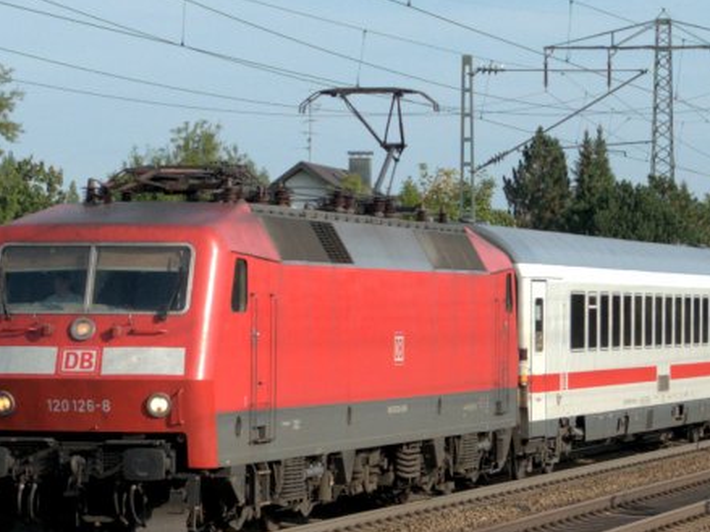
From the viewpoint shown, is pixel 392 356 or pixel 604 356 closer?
pixel 392 356

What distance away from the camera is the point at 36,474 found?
53.1ft

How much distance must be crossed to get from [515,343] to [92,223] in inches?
352

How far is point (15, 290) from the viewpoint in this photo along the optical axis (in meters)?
16.8

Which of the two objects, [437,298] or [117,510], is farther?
[437,298]

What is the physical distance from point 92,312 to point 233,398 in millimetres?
1495

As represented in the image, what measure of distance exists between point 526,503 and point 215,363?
7.20 m

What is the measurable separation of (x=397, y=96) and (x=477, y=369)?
468 cm

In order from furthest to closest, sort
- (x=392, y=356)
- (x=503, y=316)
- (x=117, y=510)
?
(x=503, y=316) > (x=392, y=356) > (x=117, y=510)

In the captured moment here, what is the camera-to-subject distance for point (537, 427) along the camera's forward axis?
82.8ft

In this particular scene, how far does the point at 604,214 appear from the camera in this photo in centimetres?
7025

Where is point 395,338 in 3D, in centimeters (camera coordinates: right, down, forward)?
(46, 83, 2042)

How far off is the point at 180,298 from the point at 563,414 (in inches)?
432

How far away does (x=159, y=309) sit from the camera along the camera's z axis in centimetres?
1624

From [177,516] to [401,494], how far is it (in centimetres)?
599

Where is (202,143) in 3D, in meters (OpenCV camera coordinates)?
(-4.78, -3.87, 57.07)

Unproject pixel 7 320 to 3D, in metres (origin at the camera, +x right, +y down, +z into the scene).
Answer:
(-3.19, 0.51, 16.72)

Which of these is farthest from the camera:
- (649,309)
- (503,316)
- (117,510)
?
(649,309)

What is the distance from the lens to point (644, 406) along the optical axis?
29318mm

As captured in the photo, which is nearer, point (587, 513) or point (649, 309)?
point (587, 513)

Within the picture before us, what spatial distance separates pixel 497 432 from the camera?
24.3m

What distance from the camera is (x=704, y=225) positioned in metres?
72.9

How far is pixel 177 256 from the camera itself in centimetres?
1632
